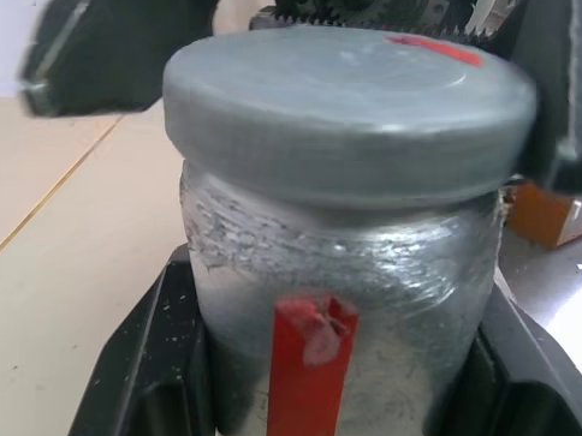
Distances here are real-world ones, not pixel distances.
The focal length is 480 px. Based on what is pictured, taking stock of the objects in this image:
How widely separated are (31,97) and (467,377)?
0.228 ft

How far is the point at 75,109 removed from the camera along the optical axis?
6.3cm

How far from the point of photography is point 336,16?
110 mm

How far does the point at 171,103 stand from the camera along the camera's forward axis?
0.056 metres

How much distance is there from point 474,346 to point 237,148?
4.3 centimetres

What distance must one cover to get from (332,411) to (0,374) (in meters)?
0.210

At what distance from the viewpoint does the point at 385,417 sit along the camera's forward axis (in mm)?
65

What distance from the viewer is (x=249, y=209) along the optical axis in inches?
2.15

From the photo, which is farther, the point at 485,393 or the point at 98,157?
the point at 98,157

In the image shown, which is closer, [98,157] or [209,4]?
[209,4]

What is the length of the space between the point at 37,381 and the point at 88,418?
7.25 inches

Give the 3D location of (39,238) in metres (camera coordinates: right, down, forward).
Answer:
(-0.169, 0.014, 0.309)

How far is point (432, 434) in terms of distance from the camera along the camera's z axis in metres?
0.073

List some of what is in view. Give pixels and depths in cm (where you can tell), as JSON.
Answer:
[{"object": "jar", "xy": [333, 324], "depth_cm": 5.6}, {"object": "lid", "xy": [350, 109]}]

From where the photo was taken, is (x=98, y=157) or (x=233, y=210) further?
(x=98, y=157)

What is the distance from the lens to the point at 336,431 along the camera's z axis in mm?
65

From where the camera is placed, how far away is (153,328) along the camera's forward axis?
0.211 feet

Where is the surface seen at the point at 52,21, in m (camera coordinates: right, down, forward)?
(-0.031, -0.026, 0.061)
